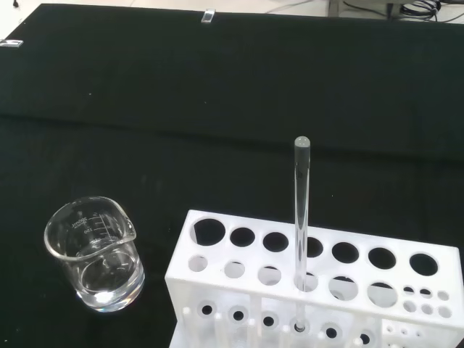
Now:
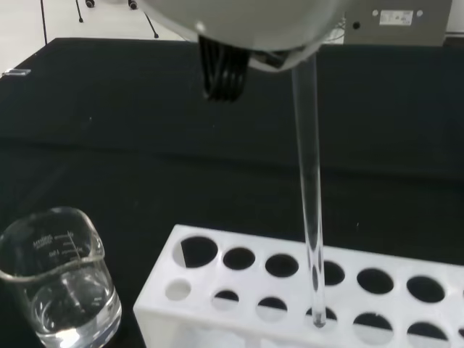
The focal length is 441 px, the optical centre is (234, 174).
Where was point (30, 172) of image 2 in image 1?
[43, 150]
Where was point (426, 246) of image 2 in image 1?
[386, 213]
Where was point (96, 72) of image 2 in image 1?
[88, 44]
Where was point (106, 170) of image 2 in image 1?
[113, 147]
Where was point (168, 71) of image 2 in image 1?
[157, 43]
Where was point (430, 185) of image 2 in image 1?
[392, 159]
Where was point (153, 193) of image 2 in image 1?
[157, 170]
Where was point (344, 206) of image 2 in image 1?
[321, 179]
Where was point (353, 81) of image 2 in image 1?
[330, 57]
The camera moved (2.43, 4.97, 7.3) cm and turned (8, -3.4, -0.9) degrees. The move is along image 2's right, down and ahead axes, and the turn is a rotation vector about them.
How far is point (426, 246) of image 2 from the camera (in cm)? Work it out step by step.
Match in image 1: (386, 213)
Lens distortion: small
With the camera's turn undone = (386, 213) rotated by (-8, 3.4, 0.9) degrees = (419, 281)
Parallax in y = 281 − 246 = 35 px
Pixels from centre = 281 − 174 = 107 px
Depth = (focal length × move down − pixels from centre × move ahead) / parallax = (441 × 4.97 − 107 × 7.3) / 35 = (2191.77 − 781.1) / 35 = 1410.67 / 35 = 40.3 cm
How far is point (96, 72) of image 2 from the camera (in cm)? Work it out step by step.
Match in image 1: (88, 44)
Lens distortion: small
With the camera's turn undone = (88, 44) rotated by (-8, 3.4, 0.9) degrees = (122, 108)
Parallax in y = 108 − 72 = 36 px
Pixels from centre = 108 − 174 = -66 px
Depth = (focal length × move down − pixels from centre × move ahead) / parallax = (441 × 4.97 − (-66) × 7.3) / 36 = (2191.77 − (-481.8)) / 36 = 2673.57 / 36 = 74.3 cm
